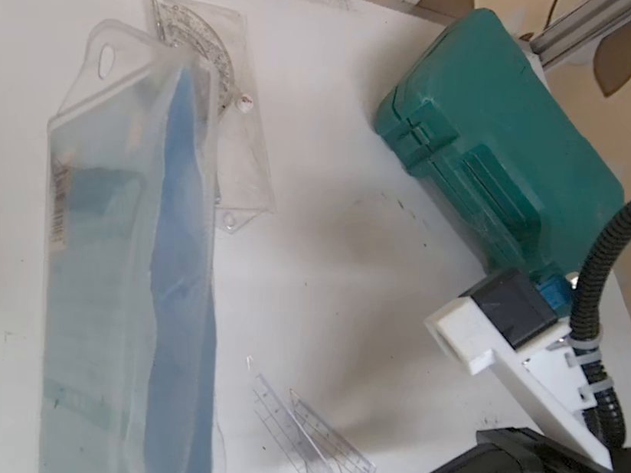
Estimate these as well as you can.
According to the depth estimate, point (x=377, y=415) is 39.6 centimetres from the camera.
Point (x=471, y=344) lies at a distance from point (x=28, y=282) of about 22.5 centimetres.
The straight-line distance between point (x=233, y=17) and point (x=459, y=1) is 34.8 centimetres.
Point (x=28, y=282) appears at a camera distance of 26.0 centimetres.
